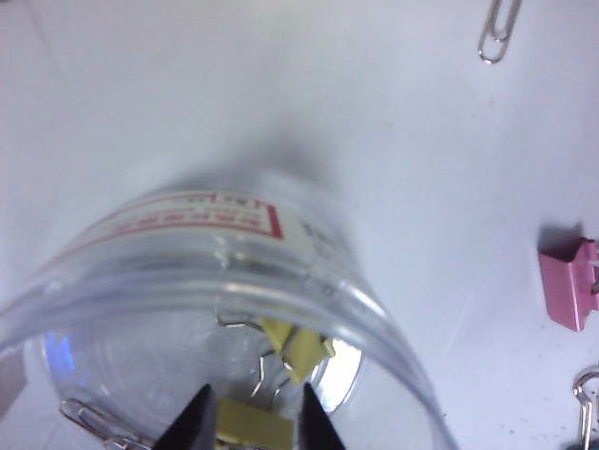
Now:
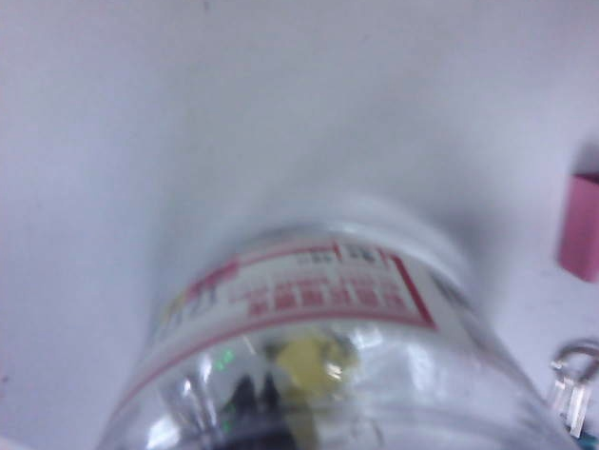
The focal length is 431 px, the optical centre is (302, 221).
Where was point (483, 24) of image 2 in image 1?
[438, 170]
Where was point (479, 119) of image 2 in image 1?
[455, 232]
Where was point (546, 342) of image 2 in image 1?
[561, 377]
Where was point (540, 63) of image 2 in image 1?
[488, 183]
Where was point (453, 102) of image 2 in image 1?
[432, 226]
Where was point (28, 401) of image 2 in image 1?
out of view
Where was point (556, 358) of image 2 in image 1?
[573, 387]
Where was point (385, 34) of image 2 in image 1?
[369, 196]
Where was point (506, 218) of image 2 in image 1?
[499, 295]
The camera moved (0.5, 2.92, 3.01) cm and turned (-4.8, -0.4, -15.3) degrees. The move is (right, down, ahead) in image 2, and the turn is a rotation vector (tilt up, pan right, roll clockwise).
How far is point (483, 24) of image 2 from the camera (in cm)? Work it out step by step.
Match in image 1: (438, 170)
Lens distortion: small
With the camera's turn undone = (438, 170) rotated by (4.8, 0.4, 15.3) degrees = (456, 172)
Parallax in y = 172 - 24 = 148 px
Pixels from centre = 172 - 221 = -49 px
Depth = (focal length × move down - pixels from centre × move ahead) / parallax = (431 × 2.92 - (-49) × 3.01) / 148 = (1258.52 - (-147.49)) / 148 = 1406.01 / 148 = 9.5 cm
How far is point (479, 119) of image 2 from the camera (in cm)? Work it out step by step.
Match in image 1: (455, 232)
Lens distortion: small
With the camera's turn undone = (455, 232) rotated by (4.8, 0.4, 15.3) degrees = (454, 237)
Parallax in y = 237 - 119 = 118 px
Pixels from centre = 237 - 221 = 16 px
Depth = (focal length × move down - pixels from centre × move ahead) / parallax = (431 × 2.92 - 16 × 3.01) / 118 = (1258.52 - 48.16) / 118 = 1210.36 / 118 = 10.3 cm
